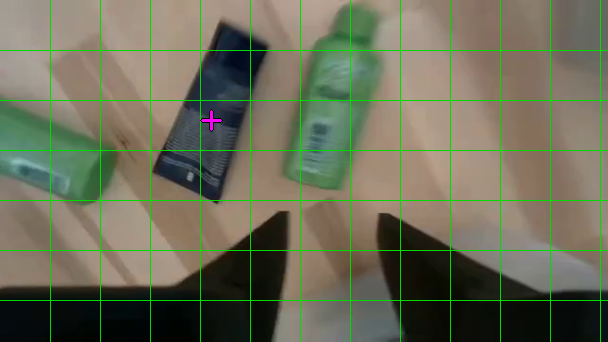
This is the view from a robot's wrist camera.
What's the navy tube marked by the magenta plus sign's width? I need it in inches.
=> 1.3
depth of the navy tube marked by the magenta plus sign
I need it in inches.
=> 6.7
